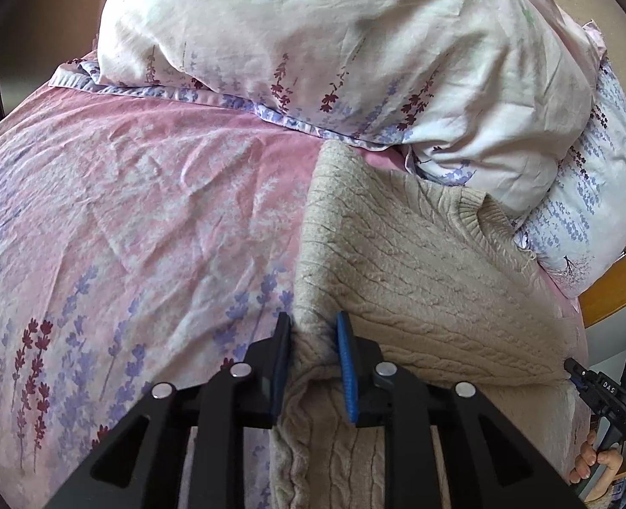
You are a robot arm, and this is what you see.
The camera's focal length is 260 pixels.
<question>Work out which of point [126, 384] and point [458, 173] is closer to the camera.
a. point [458, 173]
b. point [126, 384]</question>
<answer>b</answer>
<question>Estimate the camera's range to point [432, 182].
a. 21.8 cm
b. 10.1 cm</question>
<answer>a</answer>
<question>Which of point [319, 477] and point [269, 285] is at the greater distance from the camera?
a. point [269, 285]
b. point [319, 477]</question>
<answer>a</answer>
<question>How much distance separates the camera from point [377, 126]?
a. 34.8 cm
b. 18.8 cm
c. 5.5 cm
d. 10.2 cm</question>
<answer>b</answer>
<question>Is point [355, 61] in excess of 30 cm from the lens?
a. No
b. Yes</question>
<answer>a</answer>
<question>What's the length of the vector from point [377, 126] to point [355, 61]?
a. 11.5 cm
b. 6.3 cm</question>
<answer>b</answer>
